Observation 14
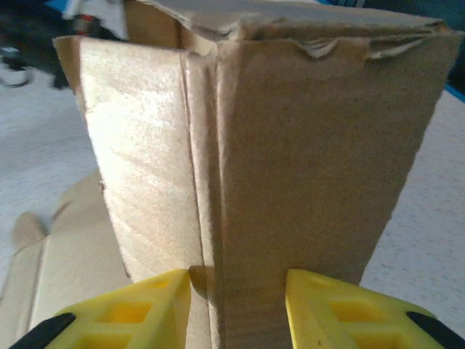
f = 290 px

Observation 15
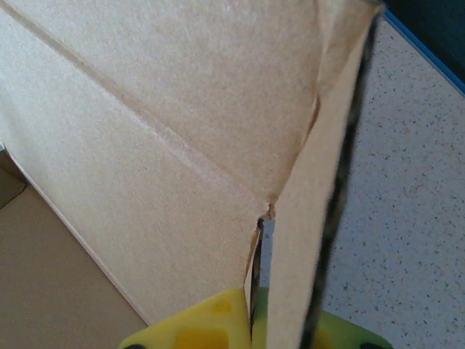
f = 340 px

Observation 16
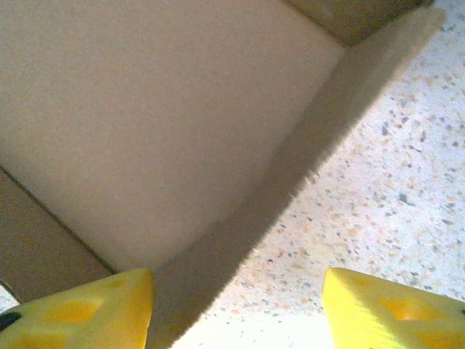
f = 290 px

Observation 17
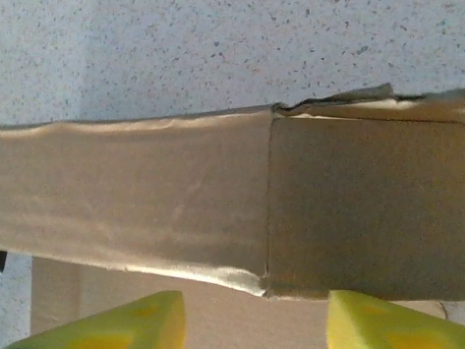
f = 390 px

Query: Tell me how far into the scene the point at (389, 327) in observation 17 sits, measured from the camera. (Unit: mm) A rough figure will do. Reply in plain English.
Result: Close to 71 mm.
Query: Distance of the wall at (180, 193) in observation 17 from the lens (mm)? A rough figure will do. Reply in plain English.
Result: Roughly 107 mm.
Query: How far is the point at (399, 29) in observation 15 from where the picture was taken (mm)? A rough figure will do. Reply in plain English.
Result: Around 397 mm.
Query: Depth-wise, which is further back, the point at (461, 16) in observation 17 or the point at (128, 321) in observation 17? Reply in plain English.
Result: That's the point at (461, 16) in observation 17.
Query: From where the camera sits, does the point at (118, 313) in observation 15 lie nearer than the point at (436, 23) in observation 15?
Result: Yes.
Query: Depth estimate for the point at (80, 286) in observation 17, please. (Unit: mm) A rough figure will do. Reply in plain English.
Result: Roughly 365 mm.
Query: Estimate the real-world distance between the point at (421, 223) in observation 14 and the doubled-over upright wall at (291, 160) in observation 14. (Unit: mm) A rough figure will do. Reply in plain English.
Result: I'd say 329 mm.
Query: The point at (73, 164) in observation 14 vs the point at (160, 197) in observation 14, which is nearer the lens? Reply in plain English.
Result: The point at (160, 197) in observation 14 is closer.
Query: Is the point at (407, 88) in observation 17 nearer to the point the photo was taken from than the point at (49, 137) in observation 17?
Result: No.
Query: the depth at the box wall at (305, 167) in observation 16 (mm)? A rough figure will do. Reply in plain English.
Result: I'd estimate 132 mm.
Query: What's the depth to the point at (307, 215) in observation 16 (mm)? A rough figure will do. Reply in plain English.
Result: Around 134 mm.
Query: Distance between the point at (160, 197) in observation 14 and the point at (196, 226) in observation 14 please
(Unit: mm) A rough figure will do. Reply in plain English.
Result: Looks like 15 mm.
